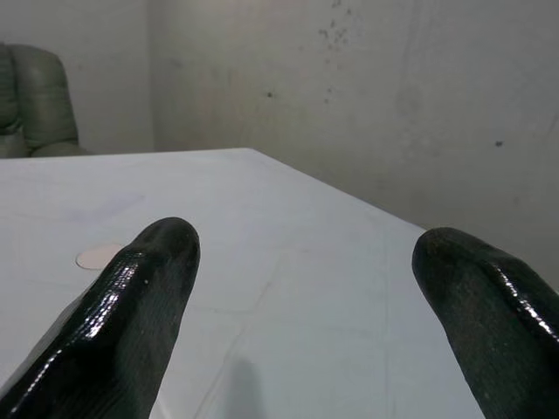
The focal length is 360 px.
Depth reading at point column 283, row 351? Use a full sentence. The distance between the camera and point column 283, row 351 comes out to 26.1 cm.
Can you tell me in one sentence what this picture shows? Two dark, shiny gripper fingers reach over a mostly bare white surface beside a stained pale wall, with part of a grey-green padded seat in the background.
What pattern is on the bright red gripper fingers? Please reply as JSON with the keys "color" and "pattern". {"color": "black, not bright red", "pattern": "no printed pattern, just a fine texture and glossy highlights"}
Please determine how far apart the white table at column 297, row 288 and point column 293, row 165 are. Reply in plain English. Straight-line distance, the white table at column 297, row 288 to point column 293, row 165: 57.7 cm.
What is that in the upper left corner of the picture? It looks like the padded back of a grey-green chair or sofa.
